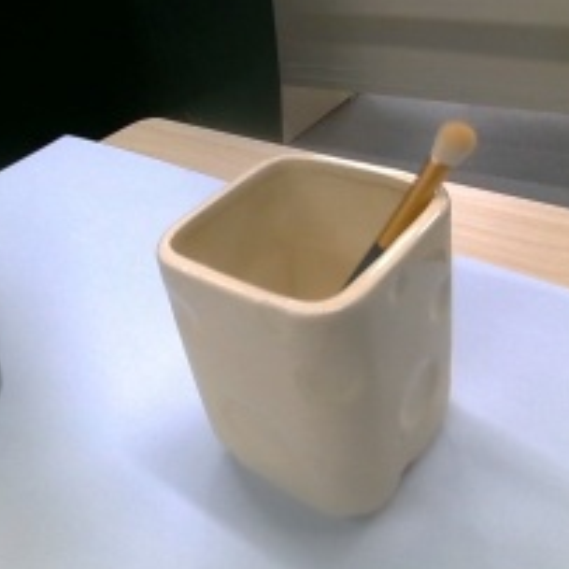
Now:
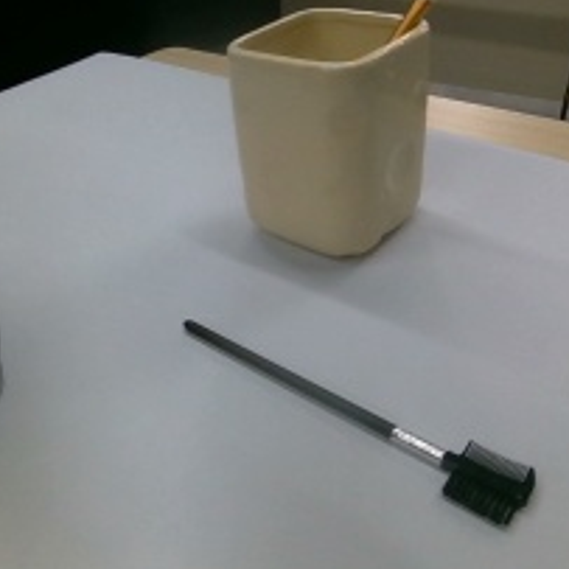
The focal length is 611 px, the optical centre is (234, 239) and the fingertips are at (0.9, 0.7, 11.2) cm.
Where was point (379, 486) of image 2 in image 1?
out of view
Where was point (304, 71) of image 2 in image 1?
[263, 309]
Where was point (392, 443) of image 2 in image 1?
out of view
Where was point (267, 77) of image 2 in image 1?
[215, 305]
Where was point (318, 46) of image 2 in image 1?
[293, 211]
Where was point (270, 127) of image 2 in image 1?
[226, 361]
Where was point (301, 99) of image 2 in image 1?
[262, 343]
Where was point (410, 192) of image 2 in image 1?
[435, 413]
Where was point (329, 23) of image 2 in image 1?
[307, 175]
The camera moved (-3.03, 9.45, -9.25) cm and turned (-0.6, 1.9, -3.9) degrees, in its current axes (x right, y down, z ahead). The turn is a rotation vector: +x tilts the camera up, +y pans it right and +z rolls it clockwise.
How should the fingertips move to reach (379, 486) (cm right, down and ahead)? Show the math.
Same point in image 1: out of view, so can't triangulate
Estimated depth: about 21.8 cm
Right of the camera = (x - centre x) * depth / focal length = (379 - 234) * 21.8 / 611 = 5.2 cm
Down from the camera = (y - centre y) * depth / focal length = (486 - 239) * 21.8 / 611 = 8.8 cm
Offset = (right, down, depth) - fingertips = (5.2, 8.8, 21.8) - (0.9, 0.7, 11.2) = (4.3, 8.1, 10.6) cm
If I closed now, would that point be between the fingertips? no
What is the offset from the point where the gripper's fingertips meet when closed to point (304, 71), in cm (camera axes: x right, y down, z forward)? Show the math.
Same point in image 1: (263, 309)
Lens distortion: small
Corrected for the turn = (263, 309) rotated by (0.6, -1.9, 3.9) degrees = (238, 304)
Shift in y = 304 - 71 = 233 px
Pixels from centre = 304 - 239 = 65 px
Depth = (focal length * move down - pixels from centre * move ahead) / shift = (611 * 9.45 - 65 * (-9.25)) / 233 = (5773.95 - (-601.25)) / 233 = 6375.2 / 233 = 27.4 cm
Right of the camera = (x - centre x) * depth / focal length = (304 - 234) * 27.4 / 611 = 3.1 cm
Down from the camera = (y - centre y) * depth / focal length = (71 - 239) * 27.4 / 611 = -7.5 cm
Offset = (right, down, depth) - fingertips = (3.1, -7.5, 27.4) - (0.9, 0.7, 11.2) = (2.2, -8.2, 16.2) cm
If I closed now, would that point be between the fingertips? no
